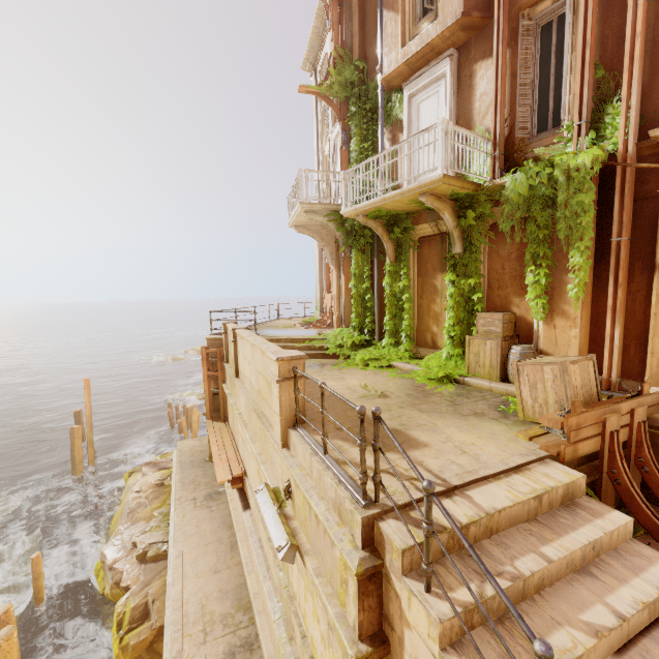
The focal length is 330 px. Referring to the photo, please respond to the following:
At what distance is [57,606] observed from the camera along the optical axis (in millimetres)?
11445

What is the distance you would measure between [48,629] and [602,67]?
20679 mm

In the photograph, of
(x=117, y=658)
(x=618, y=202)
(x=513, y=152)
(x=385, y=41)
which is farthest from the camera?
(x=385, y=41)

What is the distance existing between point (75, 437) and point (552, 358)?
22092 mm

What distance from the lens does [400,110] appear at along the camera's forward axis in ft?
32.9

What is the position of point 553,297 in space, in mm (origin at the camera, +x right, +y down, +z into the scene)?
(4579, -655, 6761)

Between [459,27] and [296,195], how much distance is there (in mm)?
6613

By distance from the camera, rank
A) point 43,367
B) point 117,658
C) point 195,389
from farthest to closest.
point 43,367
point 195,389
point 117,658

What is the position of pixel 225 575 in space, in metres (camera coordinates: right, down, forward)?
(-2.53, 5.95, 8.01)

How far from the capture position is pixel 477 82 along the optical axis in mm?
8074

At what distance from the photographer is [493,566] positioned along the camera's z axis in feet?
9.91

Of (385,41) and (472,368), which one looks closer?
(472,368)

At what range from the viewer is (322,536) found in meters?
3.97

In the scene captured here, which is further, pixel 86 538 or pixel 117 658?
pixel 86 538

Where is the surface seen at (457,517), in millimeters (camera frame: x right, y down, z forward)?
(1281, 1880, 3312)

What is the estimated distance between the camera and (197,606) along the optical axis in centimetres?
723

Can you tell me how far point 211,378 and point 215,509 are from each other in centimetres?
491

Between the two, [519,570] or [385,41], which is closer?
[519,570]

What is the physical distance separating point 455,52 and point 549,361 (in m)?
8.12

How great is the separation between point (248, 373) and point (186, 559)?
5.03 metres

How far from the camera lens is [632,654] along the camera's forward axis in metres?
2.67

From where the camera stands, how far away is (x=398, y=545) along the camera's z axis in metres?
2.97

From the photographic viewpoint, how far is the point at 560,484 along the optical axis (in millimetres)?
3822
